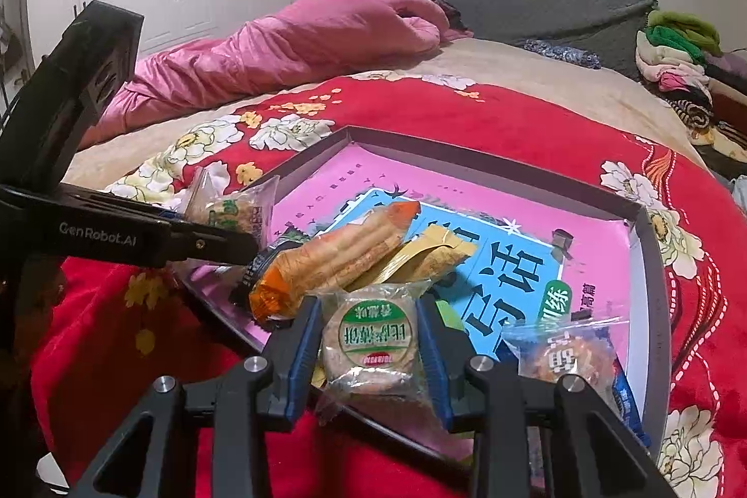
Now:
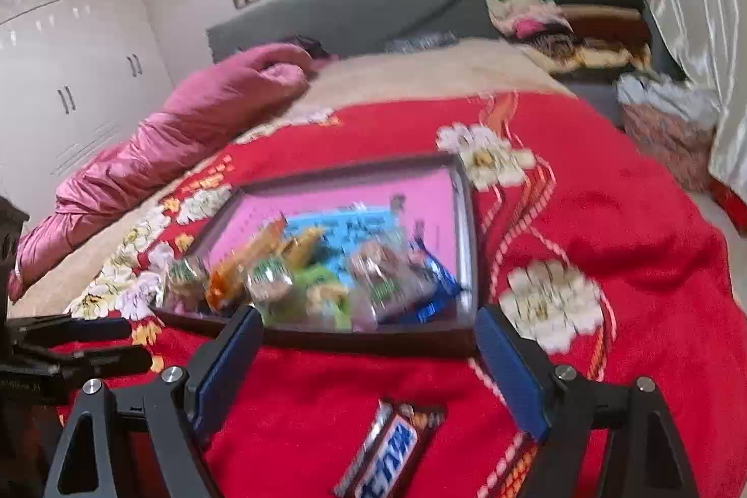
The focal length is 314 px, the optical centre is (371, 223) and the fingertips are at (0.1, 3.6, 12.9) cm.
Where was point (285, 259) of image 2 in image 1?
[407, 279]
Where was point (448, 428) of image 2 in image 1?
out of view
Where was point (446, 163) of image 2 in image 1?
[627, 215]
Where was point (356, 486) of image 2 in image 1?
out of view
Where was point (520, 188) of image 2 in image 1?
[695, 289]
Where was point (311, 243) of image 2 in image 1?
[449, 264]
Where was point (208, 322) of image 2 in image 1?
[235, 335]
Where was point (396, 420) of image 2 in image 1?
out of view
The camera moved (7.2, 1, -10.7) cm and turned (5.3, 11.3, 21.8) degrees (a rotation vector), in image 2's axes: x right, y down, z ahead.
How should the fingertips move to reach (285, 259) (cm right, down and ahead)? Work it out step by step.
Same point in image 1: (407, 279)
Lens distortion: small
With the camera's turn undone = (407, 279) rotated by (-5.3, -11.3, -21.8) degrees = (370, 302)
Shift in x = 370 − 285 = 85 px
Pixels from centre = 370 − 371 = -1 px
Depth = (focal length × move right − pixels from centre × move ahead) ÷ shift = (314 × 7.2 − (-1) × (-10.7)) ÷ 85 = (2260.8 − 10.7) ÷ 85 = 2250.1 ÷ 85 = 26.5 cm
Right of the camera ≈ -7.5 cm
Down from the camera ≈ 3.1 cm
Offset = (right, down, depth) − fingertips = (-7.5, 3.1, 26.5) − (0.1, 3.6, 12.9) = (-7.6, -0.5, 13.6) cm
Between the fingers? no
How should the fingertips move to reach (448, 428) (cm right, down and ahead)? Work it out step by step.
Same point in image 1: out of view, so can't triangulate
Estimated depth ≈ 14.6 cm
Right of the camera ≈ 4.4 cm
Down from the camera ≈ 11.6 cm
Offset = (right, down, depth) − fingertips = (4.4, 11.6, 14.6) − (0.1, 3.6, 12.9) = (4.3, 8.0, 1.7) cm
Between the fingers? no
